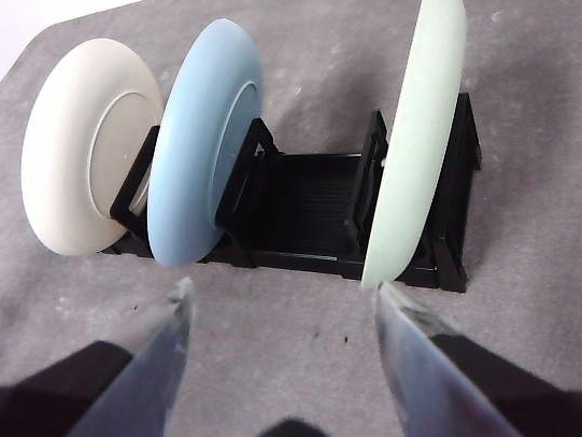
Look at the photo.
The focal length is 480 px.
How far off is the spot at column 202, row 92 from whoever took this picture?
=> 30.4 centimetres
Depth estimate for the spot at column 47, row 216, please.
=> 39.1 centimetres
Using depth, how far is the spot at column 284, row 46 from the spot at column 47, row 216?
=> 34.9 centimetres
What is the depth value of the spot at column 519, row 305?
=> 33.1 centimetres
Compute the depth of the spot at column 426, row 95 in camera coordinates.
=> 22.2 centimetres
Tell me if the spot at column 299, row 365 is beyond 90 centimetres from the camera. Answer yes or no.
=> no
